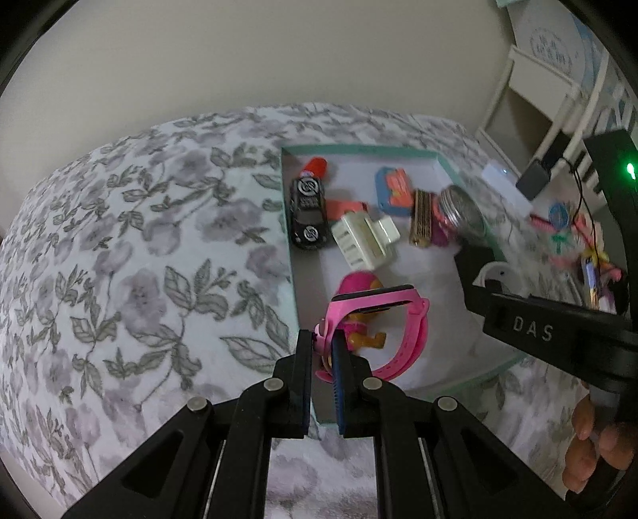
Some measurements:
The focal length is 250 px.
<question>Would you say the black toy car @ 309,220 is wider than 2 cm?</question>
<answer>Yes.</answer>
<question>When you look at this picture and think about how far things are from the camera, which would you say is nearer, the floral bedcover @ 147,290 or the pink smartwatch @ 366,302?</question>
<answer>The pink smartwatch.</answer>
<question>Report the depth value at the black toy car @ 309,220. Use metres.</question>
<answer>About 0.209 m.</answer>
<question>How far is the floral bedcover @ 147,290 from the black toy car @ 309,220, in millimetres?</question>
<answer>About 176 mm.</answer>
